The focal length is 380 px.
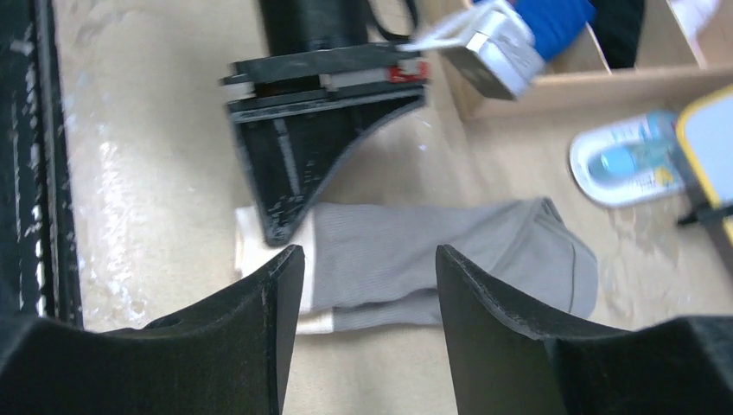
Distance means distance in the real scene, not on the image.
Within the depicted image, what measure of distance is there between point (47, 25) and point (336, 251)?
0.241 m

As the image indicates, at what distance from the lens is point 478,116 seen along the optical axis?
30.3 cm

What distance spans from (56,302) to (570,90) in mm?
372

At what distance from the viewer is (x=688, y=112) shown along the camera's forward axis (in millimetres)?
332

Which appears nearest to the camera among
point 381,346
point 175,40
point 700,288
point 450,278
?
point 450,278

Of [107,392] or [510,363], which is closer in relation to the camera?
[107,392]

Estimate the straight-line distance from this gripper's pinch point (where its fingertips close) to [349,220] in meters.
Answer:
0.092

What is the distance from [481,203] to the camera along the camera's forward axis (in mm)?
288

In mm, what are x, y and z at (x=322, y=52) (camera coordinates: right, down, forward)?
(-23, -72, 168)

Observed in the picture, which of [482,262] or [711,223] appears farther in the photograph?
[711,223]

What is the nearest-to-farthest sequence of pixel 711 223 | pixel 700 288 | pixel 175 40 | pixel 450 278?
pixel 450 278 < pixel 175 40 < pixel 700 288 < pixel 711 223

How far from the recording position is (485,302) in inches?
3.49

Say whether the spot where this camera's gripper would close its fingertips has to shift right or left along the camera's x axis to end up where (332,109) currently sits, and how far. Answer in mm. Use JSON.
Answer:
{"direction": "left", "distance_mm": 19}

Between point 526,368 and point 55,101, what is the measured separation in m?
0.297

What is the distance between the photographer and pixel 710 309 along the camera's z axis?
12.42 inches

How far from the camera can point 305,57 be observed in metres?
0.167

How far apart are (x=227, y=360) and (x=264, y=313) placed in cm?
2.4

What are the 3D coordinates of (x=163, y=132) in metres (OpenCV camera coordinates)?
(-0.137, -0.053, 0.243)

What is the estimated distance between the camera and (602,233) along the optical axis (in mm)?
310

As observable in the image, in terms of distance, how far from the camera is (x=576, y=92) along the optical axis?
0.303 metres

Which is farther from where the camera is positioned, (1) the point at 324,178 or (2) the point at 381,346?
(2) the point at 381,346

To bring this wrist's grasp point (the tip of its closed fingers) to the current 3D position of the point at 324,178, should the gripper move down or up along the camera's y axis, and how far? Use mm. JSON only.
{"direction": "up", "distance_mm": 34}

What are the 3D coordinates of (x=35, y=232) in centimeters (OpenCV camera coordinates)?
(-18.8, 1.0, 20.6)

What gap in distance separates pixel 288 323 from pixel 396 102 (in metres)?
0.121

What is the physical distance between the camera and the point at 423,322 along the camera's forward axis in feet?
0.808

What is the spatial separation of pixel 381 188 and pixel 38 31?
0.245 meters

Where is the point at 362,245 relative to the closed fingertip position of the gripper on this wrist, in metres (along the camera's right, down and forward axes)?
(-0.005, 0.005, 0.090)
